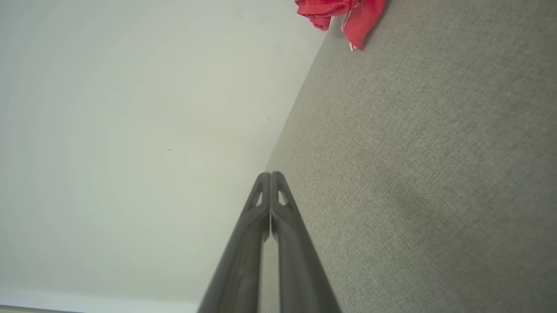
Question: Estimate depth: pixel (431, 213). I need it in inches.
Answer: I'd estimate 5.3 inches.

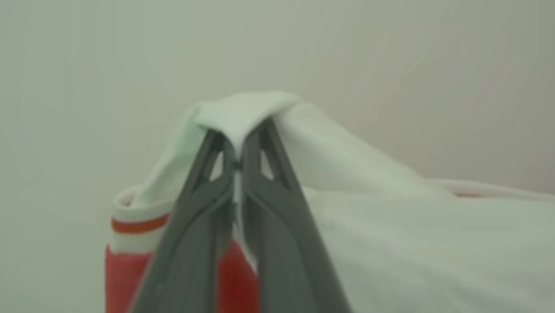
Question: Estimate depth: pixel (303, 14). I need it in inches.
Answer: I'd estimate 13.4 inches.

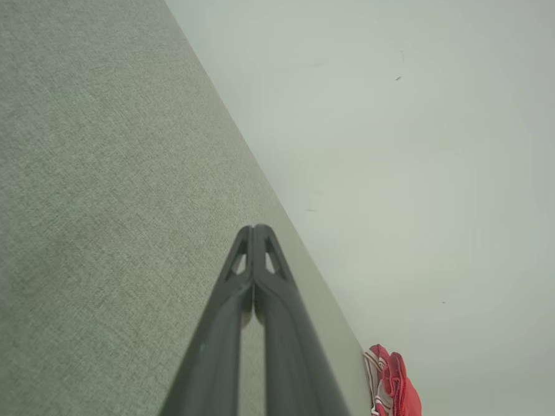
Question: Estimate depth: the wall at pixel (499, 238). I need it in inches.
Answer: I'd estimate 28.0 inches.

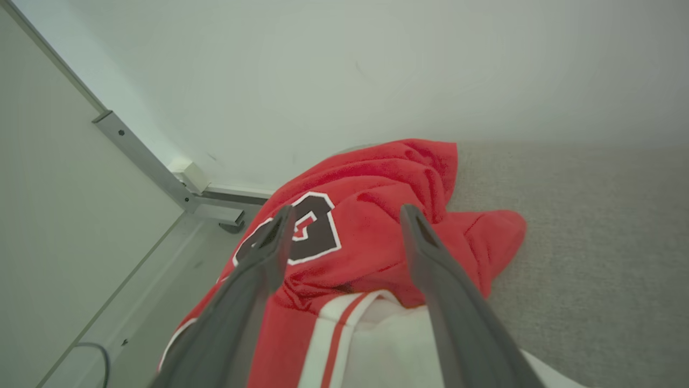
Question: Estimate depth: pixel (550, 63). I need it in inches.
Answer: I'd estimate 11.9 inches.

